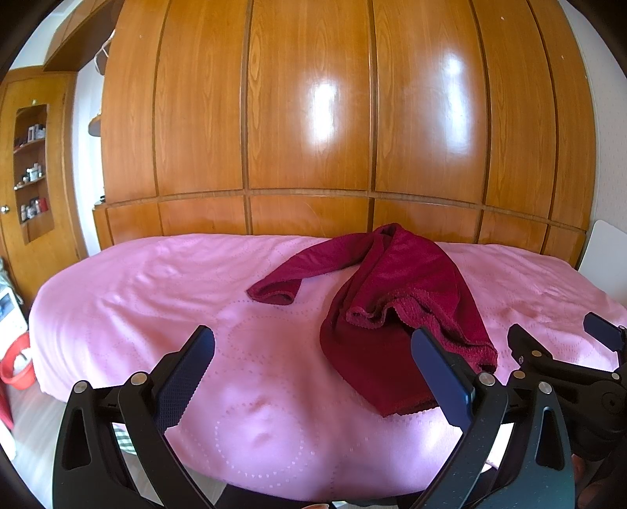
Give a pixel on the pink bedspread, and its distance along the optical axis in cm. Answer: 156,298, 42.1 centimeters
Give me the direct distance from pixel 135,400 to pixel 238,256. (in cm) Answer: My estimate is 57.4 centimeters.
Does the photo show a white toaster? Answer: no
Point to a glossy wooden panel wall, then give the depth in cm. Answer: 310,116, 55.6 centimeters
